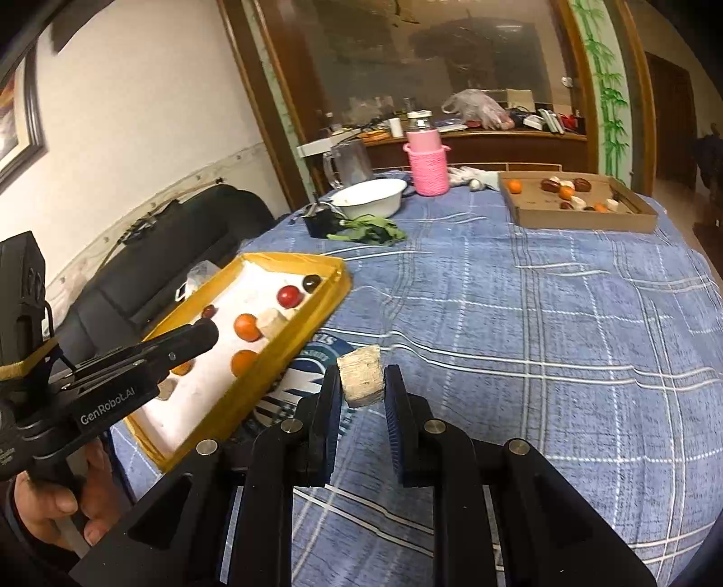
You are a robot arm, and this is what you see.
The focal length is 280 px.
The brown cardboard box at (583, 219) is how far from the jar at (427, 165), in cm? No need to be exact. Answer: 32cm
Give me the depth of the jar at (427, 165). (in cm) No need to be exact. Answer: 50cm
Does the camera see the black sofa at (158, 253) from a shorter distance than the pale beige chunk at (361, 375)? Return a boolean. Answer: False
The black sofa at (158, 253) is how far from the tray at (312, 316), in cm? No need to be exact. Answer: 101cm
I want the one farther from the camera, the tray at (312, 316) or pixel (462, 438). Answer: The tray at (312, 316)
